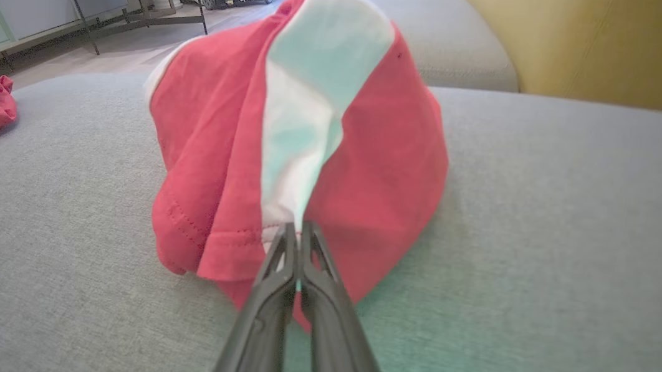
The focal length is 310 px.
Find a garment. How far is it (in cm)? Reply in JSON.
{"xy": [295, 109], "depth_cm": 10.7}
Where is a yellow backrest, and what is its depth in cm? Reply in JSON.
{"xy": [589, 16], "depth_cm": 36.9}
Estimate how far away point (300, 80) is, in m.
0.110
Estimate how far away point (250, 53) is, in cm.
12.1
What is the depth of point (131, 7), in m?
2.541
